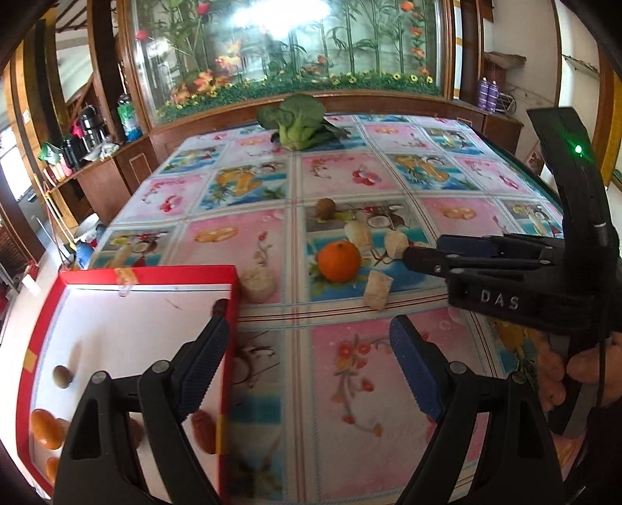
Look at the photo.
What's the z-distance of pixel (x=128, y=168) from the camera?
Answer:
39 inches
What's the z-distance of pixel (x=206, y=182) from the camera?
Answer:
13 inches
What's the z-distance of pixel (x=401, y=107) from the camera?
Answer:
41 inches
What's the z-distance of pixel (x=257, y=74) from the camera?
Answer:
37 inches
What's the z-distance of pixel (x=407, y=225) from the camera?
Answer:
9 inches
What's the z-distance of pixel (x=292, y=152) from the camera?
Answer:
15 inches
